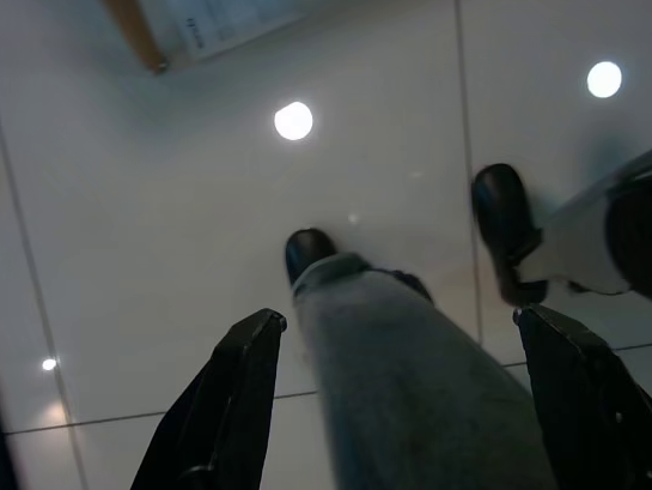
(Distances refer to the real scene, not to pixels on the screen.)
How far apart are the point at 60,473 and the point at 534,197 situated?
0.706 metres

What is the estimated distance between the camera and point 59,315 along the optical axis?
616 mm

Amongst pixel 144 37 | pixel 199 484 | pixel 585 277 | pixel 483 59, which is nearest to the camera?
pixel 199 484

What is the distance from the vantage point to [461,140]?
609 millimetres

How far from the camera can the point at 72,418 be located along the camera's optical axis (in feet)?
2.061

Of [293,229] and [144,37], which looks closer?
[144,37]

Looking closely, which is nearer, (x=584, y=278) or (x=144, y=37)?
(x=584, y=278)

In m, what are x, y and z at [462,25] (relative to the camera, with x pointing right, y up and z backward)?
(0.166, 0.265, -0.589)

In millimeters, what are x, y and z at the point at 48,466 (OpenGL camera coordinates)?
(-352, -282, -631)

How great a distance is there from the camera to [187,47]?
0.571m

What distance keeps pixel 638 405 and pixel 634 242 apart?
291mm

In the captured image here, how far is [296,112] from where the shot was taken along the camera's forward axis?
1.943 feet

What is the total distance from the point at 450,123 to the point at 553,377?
554 millimetres

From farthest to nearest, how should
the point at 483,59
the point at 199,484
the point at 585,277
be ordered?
1. the point at 483,59
2. the point at 585,277
3. the point at 199,484

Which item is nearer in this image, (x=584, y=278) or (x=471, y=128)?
(x=584, y=278)

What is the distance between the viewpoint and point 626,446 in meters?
0.068

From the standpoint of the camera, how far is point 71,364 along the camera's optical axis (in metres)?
0.622

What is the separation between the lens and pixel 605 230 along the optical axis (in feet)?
1.126

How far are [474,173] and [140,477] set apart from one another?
0.599m

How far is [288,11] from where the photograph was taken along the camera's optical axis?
1.880 feet

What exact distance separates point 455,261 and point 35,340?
535 mm

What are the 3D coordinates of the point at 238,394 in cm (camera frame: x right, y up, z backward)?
(-1.4, -2.5, -8.2)

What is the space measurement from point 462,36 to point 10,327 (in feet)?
2.154
